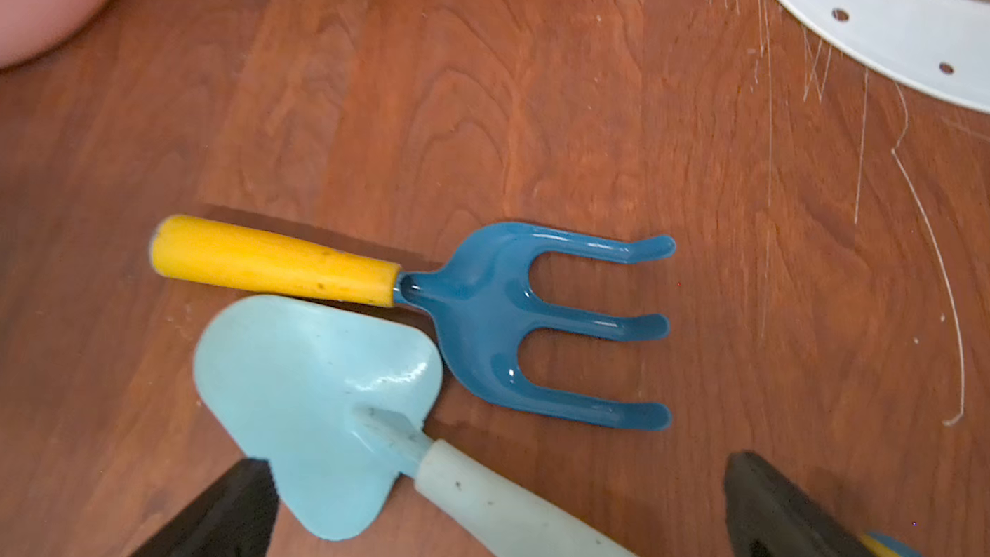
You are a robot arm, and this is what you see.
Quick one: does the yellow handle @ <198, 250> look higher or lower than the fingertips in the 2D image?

higher

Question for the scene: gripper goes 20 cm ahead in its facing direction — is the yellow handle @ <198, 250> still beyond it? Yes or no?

no

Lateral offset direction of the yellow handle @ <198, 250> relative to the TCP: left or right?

left

